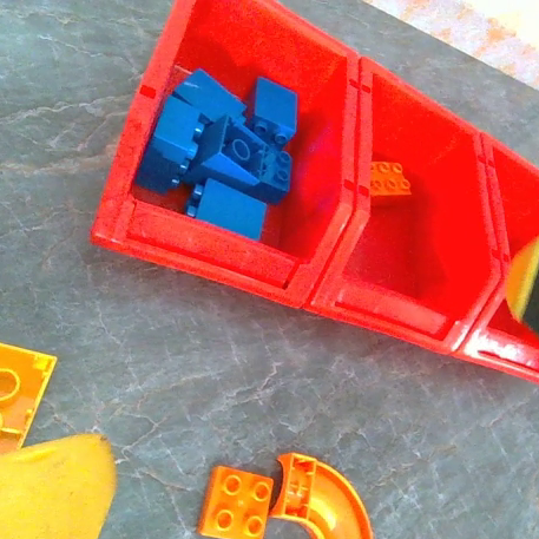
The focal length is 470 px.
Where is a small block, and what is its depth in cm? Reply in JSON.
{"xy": [238, 495], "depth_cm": 23.2}
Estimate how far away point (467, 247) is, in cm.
33.6
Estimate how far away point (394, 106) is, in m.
0.350
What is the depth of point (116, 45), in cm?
31.1
